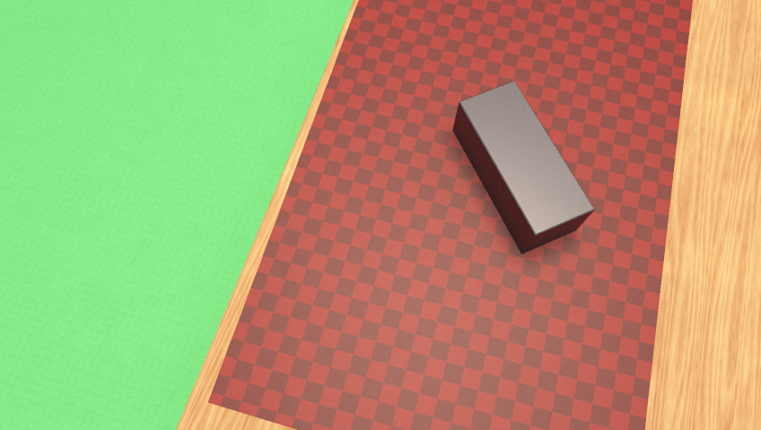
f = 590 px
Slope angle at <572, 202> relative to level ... 0°
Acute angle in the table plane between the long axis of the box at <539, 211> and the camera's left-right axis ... 66°
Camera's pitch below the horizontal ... 68°
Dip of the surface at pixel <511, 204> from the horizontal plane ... 90°
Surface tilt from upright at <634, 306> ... 90°
